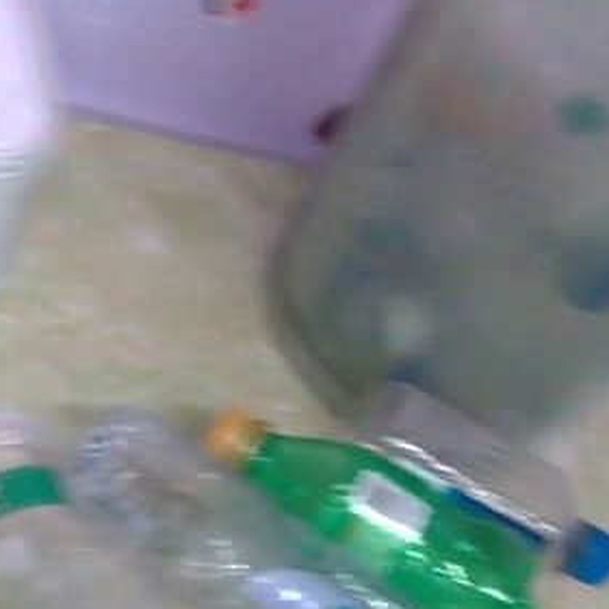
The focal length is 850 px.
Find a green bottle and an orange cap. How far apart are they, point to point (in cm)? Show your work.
Green bottle: at (462, 571), depth ≈ 36.6 cm
Orange cap: at (237, 434), depth ≈ 36.6 cm
Difference in the image plane ≈ 11.3 cm
Depth difference = 36.6 - 36.6 = 0.0 cm
Distance = √(difference in the image plane² + depth difference²) = √(11.3² + 0.0²) = 11.3 cm
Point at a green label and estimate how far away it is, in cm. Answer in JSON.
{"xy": [24, 488], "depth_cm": 30.1}
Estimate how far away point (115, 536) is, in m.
0.300
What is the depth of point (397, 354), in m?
0.443
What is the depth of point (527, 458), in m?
0.439
